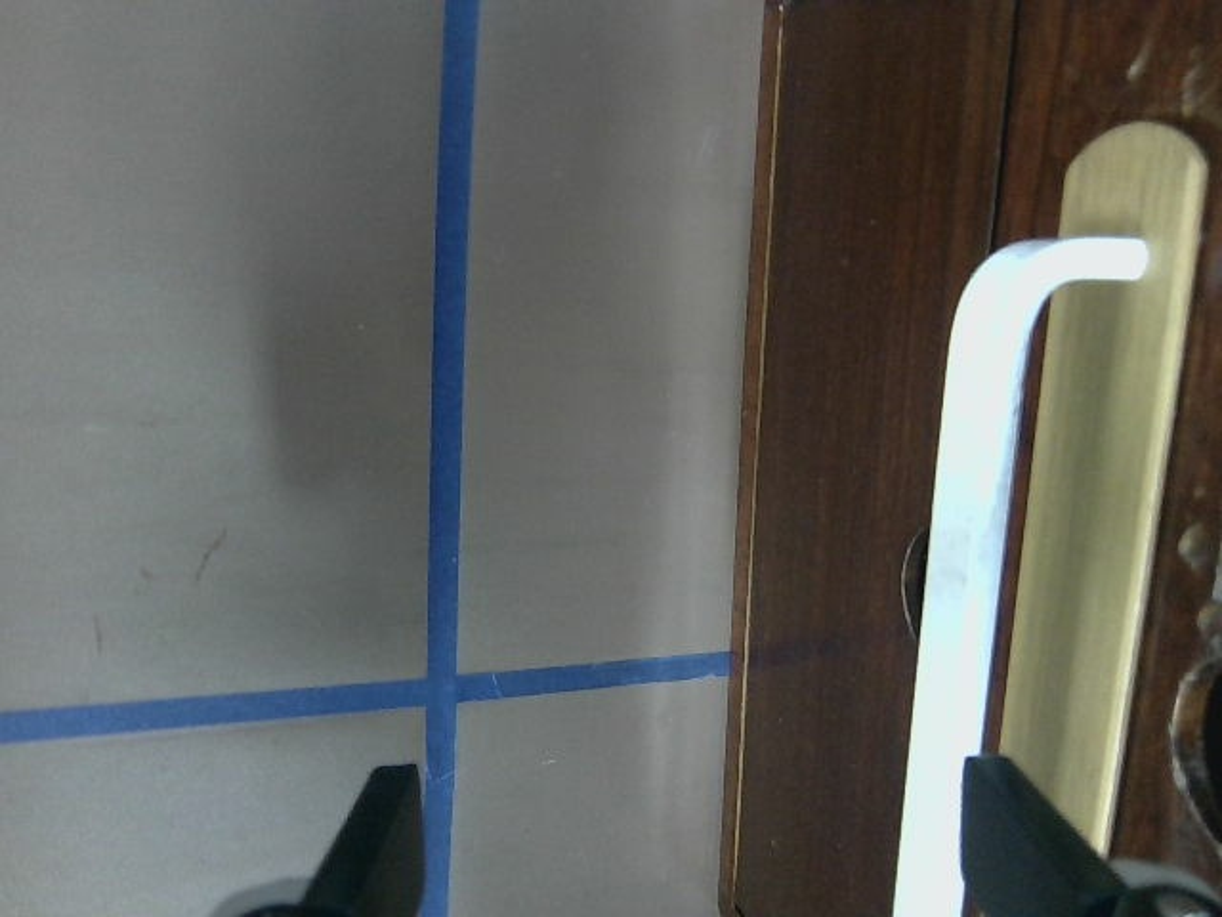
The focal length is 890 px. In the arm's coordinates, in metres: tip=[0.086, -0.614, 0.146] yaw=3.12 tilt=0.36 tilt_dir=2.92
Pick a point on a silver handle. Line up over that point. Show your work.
Silver handle: at (984, 574)
Where the gripper would land: (502, 560)
Error right in the image ≈ 0.056 m
Error up in the image ≈ 0.034 m
Image right, in the arm's axes = (cos(yaw), sin(yaw)) = (cos(3.12), sin(3.12)) = (-1.000, 0.022)
Image up, in the arm's axes = (-sin(yaw), cos(yaw)) = (-0.022, -1.000)
Move = error right × image right + error up × image up = 0.056 × (-1.000, 0.022) + 0.034 × (-0.022, -1.000) = (-0.057, -0.033) m
Goal = tip + move = (0.086, -0.614) + (-0.057, -0.033) = (0.029, -0.647) m
Distance to move = √((-0.057)² + (-0.033)²) = 0.066 m
Lined up before moving (within 0.02 m)? 0.066 ≥ 0.02, so no
